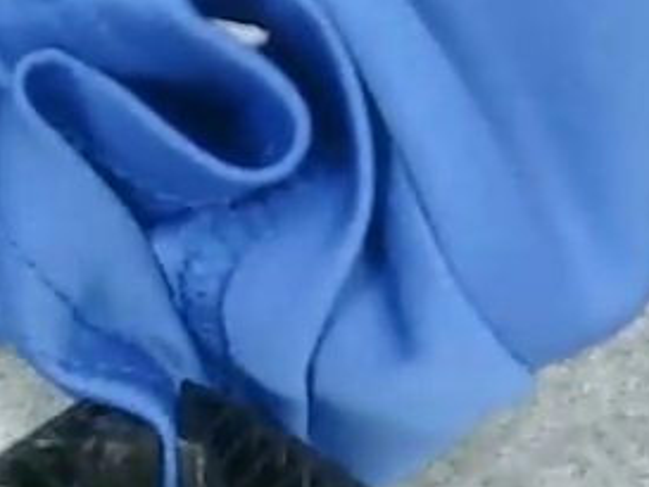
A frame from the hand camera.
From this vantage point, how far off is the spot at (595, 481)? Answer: The camera is 0.168 metres from the spot at (595, 481).
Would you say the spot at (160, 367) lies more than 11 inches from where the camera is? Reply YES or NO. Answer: NO
